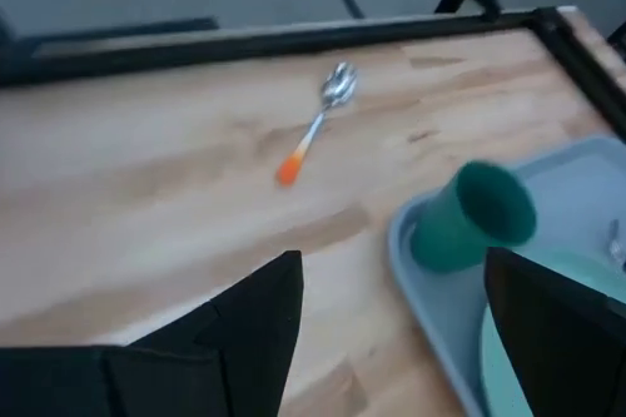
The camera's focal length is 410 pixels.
1. If the cup @ column 447, row 233 shifted slightly right in the frame, would the horizontal distance between the cup @ column 447, row 233 and the spoon @ column 342, row 80 shrink?
no
2. In the camera image, is it false that the spoon @ column 342, row 80 isn't on the cup @ column 447, row 233's right?
no
